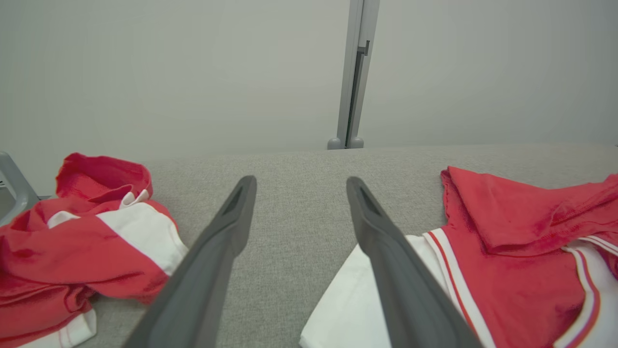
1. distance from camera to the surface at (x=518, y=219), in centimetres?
Depth: 22.2 cm.
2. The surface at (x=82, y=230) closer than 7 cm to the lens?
No.
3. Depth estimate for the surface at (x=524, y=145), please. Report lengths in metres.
0.433 m.
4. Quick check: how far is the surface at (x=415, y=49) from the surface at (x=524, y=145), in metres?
I get 0.332 m.
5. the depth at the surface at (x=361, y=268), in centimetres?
18.9 cm, roughly.
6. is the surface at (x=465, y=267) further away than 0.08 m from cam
Yes.
